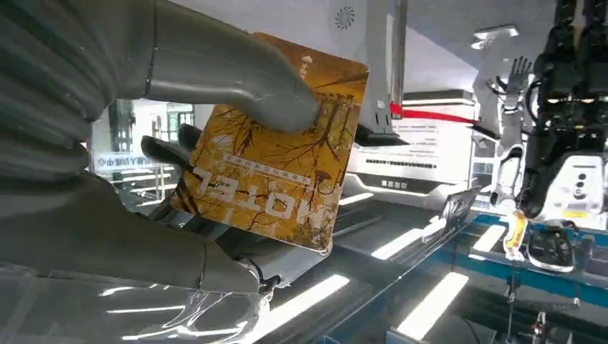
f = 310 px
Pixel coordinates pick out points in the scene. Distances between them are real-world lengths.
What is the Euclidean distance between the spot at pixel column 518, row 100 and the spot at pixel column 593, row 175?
50.4 cm
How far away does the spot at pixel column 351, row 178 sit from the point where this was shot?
861.1 cm
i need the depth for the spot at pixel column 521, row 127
163.0 cm
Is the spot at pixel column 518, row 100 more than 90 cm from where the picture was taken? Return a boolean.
true
